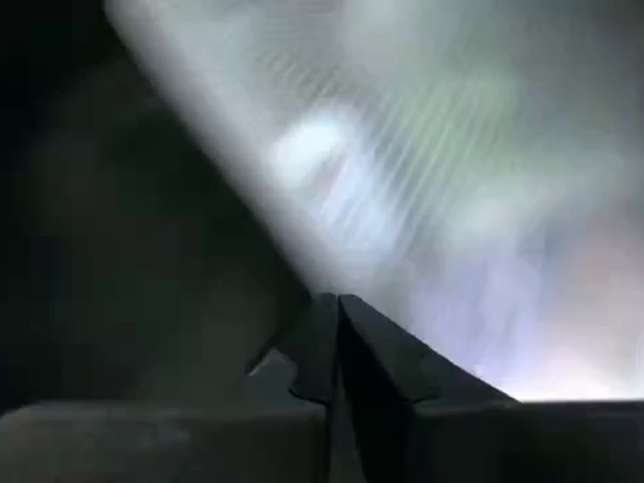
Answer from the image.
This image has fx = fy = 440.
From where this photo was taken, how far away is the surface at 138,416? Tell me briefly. The camera is separated from the surface at 138,416 by 3.5 cm.
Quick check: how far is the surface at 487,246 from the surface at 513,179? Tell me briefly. Measured point to point, the surface at 487,246 and the surface at 513,179 are 3.0 cm apart.
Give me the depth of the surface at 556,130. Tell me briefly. Looking through the camera, the surface at 556,130 is about 18.3 cm away.
